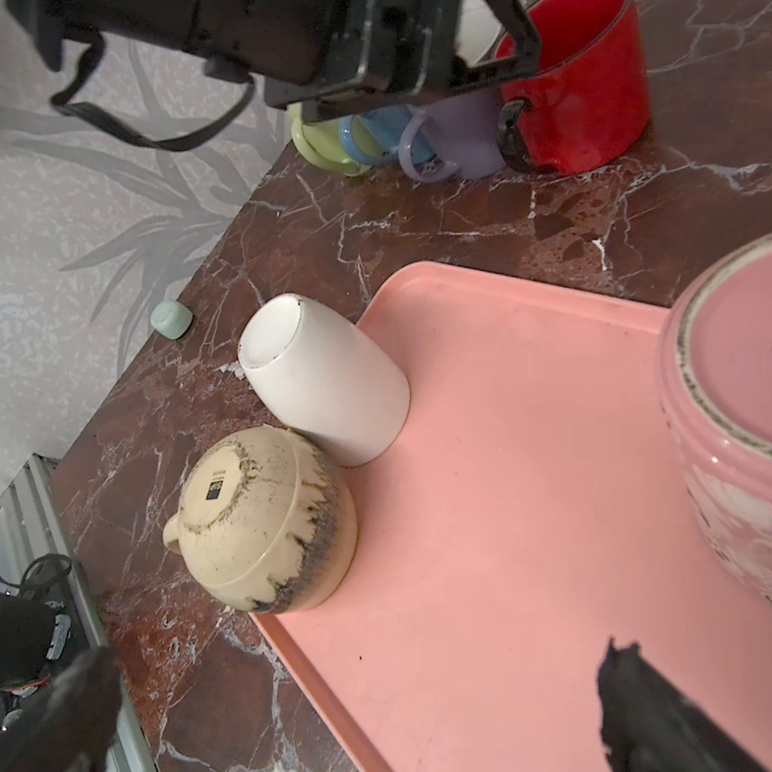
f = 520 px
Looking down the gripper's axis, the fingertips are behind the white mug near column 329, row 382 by 21.7 centimetres.
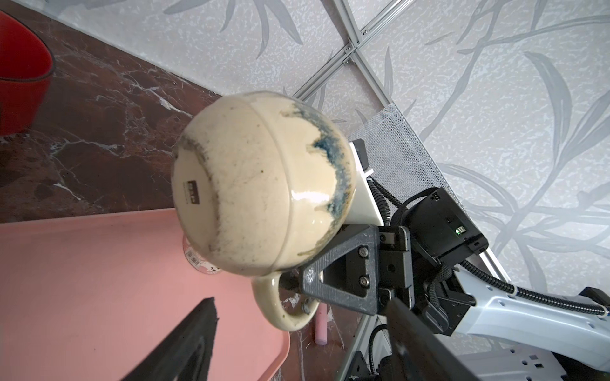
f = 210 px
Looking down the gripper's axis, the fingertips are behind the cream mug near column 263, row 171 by 1.4 centimetres.
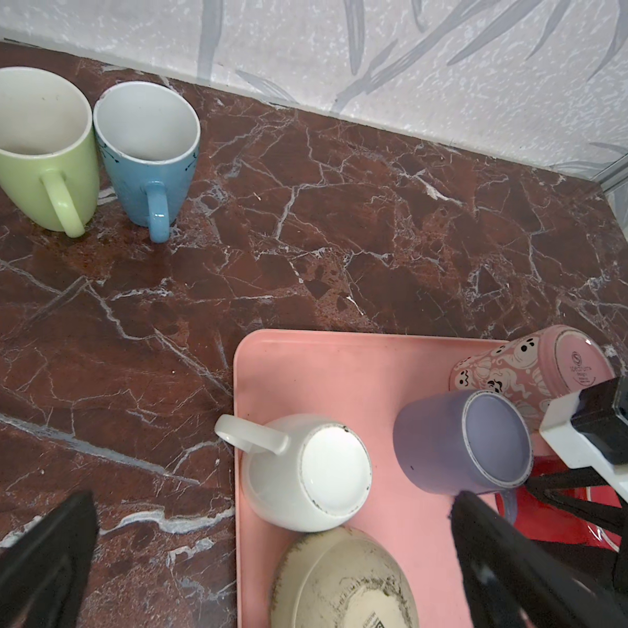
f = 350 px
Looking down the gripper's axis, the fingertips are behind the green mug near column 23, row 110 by 26.3 centimetres.
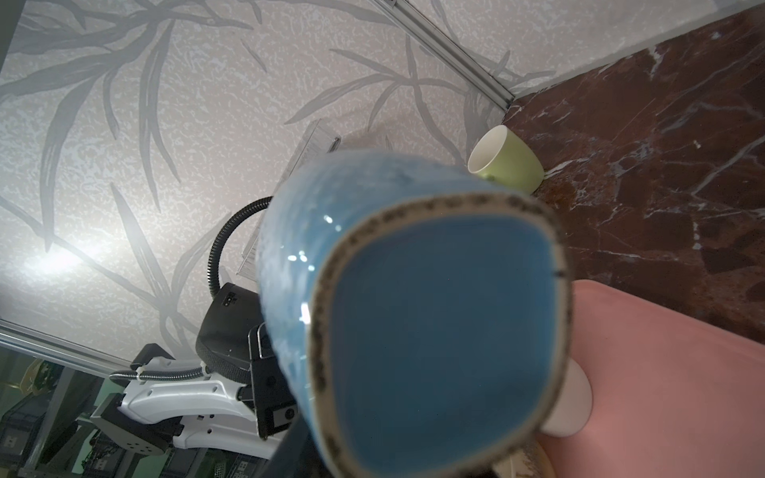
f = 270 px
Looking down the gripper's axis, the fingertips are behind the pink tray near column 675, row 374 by 9.2 centimetres.
